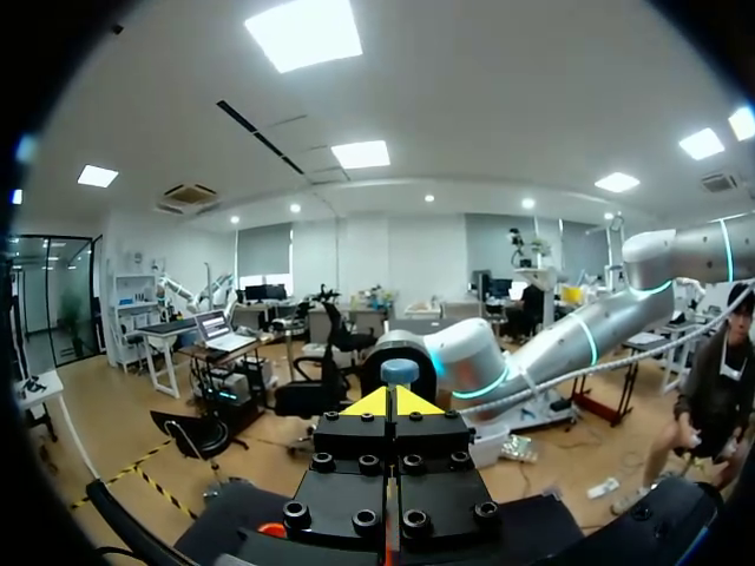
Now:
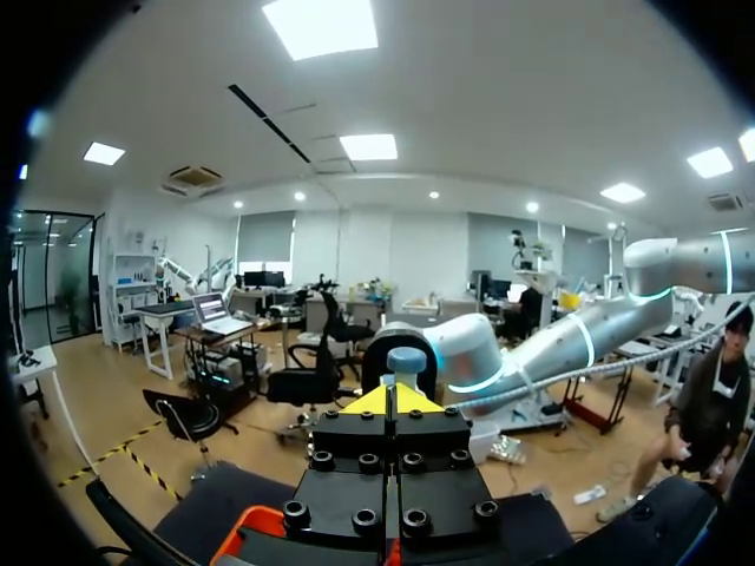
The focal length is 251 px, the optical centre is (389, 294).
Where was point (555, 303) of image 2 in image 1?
[557, 298]
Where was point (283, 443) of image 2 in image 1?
[294, 456]
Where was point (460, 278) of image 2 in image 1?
[461, 280]
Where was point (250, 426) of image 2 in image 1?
[260, 440]
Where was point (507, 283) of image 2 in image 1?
[508, 281]
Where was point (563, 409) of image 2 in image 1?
[572, 404]
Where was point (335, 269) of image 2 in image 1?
[335, 278]
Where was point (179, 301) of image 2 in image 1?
[182, 319]
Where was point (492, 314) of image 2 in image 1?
[495, 313]
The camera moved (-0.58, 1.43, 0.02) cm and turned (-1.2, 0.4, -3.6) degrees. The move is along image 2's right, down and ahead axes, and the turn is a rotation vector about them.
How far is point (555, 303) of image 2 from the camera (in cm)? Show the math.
In image 1: (557, 298)
Lens distortion: too large to triangulate
Depth by eye ≈ 430.4 cm
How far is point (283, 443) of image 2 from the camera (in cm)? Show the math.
In image 1: (294, 456)
Lens distortion: too large to triangulate
Depth by eye ≈ 140.6 cm
